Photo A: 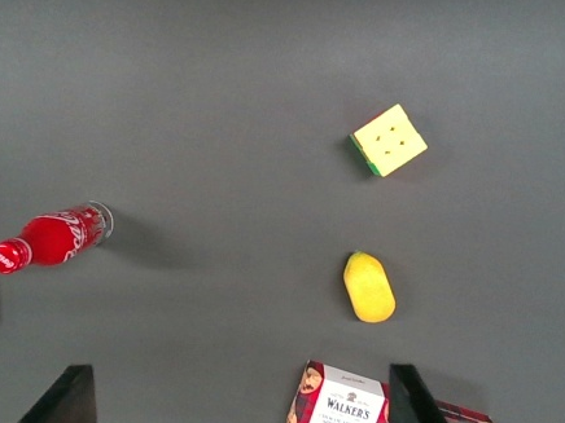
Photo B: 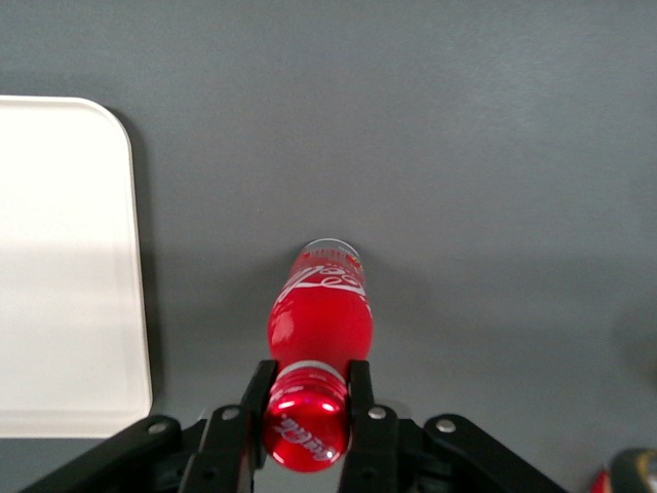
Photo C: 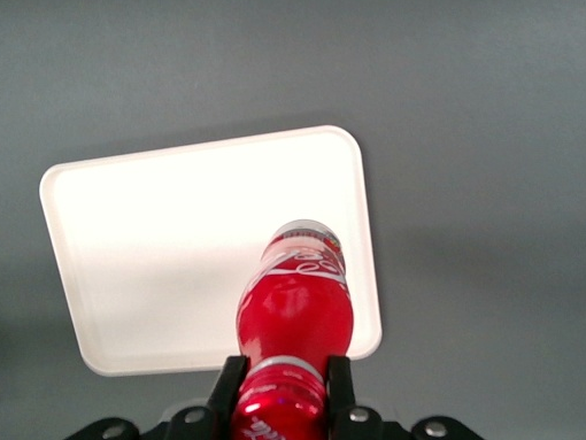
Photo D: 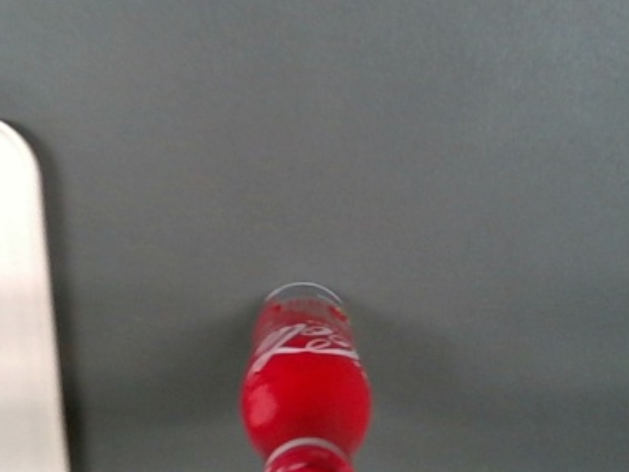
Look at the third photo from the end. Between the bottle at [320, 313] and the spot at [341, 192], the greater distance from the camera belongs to the spot at [341, 192].
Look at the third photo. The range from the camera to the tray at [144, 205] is fifty-two centimetres.
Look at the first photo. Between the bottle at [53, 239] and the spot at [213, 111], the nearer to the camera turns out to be the bottle at [53, 239].
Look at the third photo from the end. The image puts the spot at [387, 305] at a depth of thirty-one centimetres.
